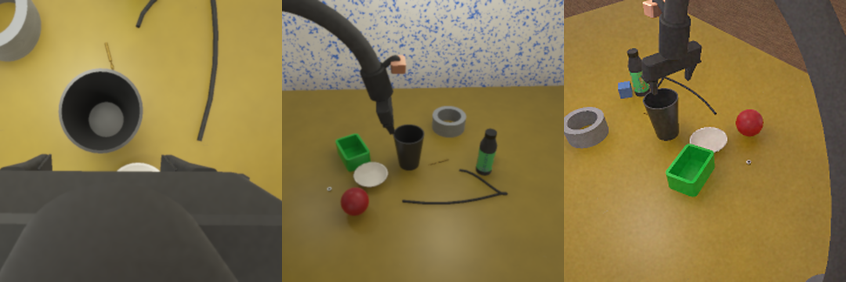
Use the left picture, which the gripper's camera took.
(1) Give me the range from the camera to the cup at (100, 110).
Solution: approximately 29.2 centimeters
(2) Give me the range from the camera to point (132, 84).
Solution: approximately 19.2 centimeters
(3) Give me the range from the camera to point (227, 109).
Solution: approximately 32.0 centimeters
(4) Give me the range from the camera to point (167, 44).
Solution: approximately 30.6 centimeters
